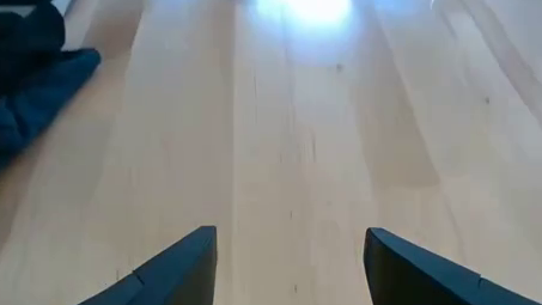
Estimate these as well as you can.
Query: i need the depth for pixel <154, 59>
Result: About 34.1 cm.
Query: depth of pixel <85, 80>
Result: About 31.6 cm.
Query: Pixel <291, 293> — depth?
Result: About 21.5 cm.
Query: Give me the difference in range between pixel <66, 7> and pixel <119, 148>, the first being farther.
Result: About 10.4 cm.
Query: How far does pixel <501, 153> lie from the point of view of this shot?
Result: About 29.1 cm.
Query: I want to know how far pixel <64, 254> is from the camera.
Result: About 21.9 cm.
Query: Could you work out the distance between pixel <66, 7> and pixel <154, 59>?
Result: About 12.4 cm.
